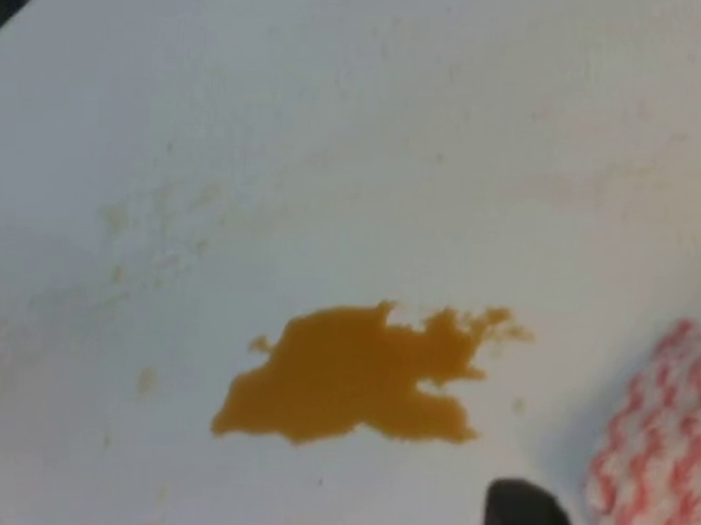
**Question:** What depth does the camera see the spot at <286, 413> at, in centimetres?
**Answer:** 41.5 cm, roughly.

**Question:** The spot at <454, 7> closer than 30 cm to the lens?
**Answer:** Nope.

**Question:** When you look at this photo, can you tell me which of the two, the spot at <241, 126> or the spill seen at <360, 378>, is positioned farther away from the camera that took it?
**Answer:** It's the spot at <241, 126>.

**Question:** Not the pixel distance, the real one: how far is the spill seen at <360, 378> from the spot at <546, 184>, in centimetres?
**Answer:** Somewhere around 12.3 cm.

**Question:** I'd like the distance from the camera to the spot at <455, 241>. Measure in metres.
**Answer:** About 0.449 m.

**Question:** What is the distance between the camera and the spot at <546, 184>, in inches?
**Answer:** Estimated at 18.0 in.

